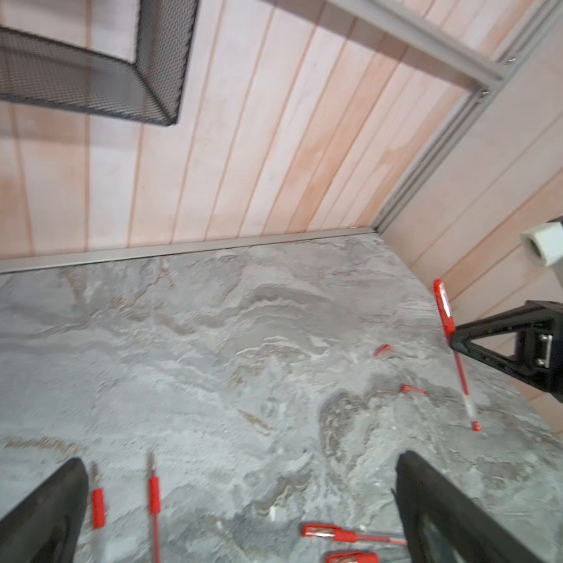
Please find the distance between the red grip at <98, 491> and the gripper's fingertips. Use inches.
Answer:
11 inches.
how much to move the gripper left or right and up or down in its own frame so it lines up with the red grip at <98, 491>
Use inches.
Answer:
Left by 5 inches / down by 8 inches.
